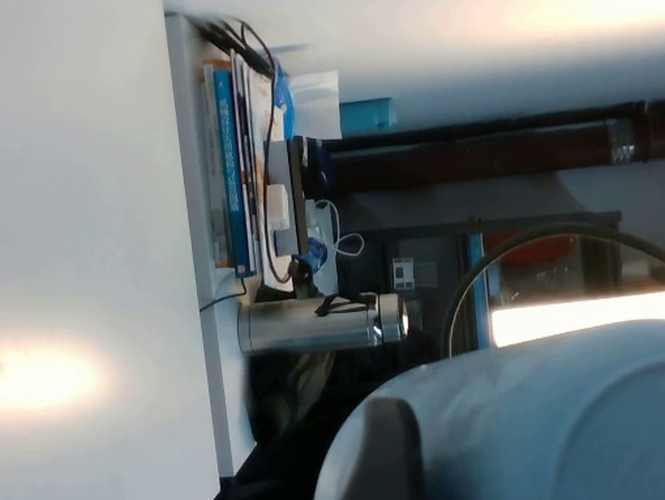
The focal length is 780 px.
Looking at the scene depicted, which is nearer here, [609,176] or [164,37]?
[164,37]

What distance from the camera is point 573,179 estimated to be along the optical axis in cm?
81.7

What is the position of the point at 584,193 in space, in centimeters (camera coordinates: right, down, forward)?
(25.8, -5.7, 81.6)

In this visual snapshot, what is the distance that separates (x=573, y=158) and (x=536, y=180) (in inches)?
1.70

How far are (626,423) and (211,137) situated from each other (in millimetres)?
539

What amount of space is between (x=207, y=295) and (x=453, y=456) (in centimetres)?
53.1

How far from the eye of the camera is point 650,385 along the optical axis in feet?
0.290

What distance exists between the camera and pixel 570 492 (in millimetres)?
83

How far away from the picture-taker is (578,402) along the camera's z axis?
8.8 cm

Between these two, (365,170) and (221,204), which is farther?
(365,170)

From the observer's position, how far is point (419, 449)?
0.096 meters

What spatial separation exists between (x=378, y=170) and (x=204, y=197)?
29.5 cm

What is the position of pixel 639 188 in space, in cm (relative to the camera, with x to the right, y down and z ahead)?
(31.0, -6.2, 80.8)

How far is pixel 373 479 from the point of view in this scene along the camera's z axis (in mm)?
88

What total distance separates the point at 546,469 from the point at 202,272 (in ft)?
1.776

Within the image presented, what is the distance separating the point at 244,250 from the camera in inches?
23.42

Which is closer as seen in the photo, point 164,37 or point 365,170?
point 164,37

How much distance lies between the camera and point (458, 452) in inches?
3.81

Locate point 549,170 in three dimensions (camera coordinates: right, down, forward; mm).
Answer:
(226, -83, 829)

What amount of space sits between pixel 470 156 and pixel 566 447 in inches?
30.37

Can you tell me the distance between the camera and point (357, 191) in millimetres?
857
